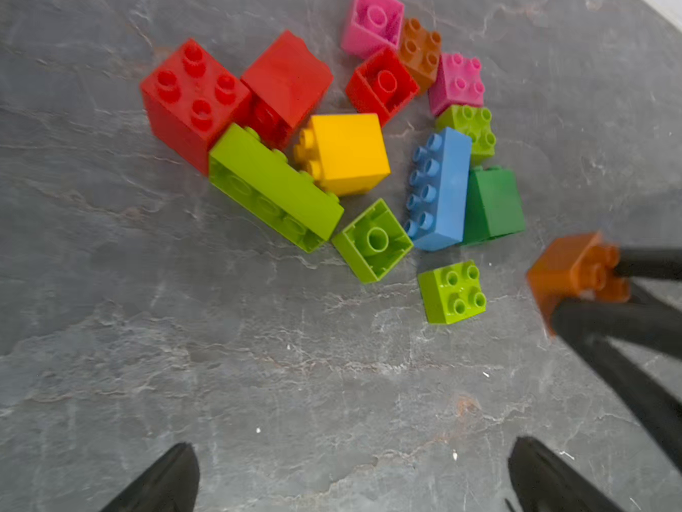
Looking through the camera, the lego located at (196, 97) is about 14 cm away.
To grasp the lime square brick located at (452, 294), the gripper must open about 4 cm.
A straight line from the lego located at (196, 97) to the green brick located at (253, 173) would be 4 cm long.
The camera is separated from the green brick located at (253, 173) by 16 cm.
The depth of the lime square brick located at (452, 294) is 21 cm.
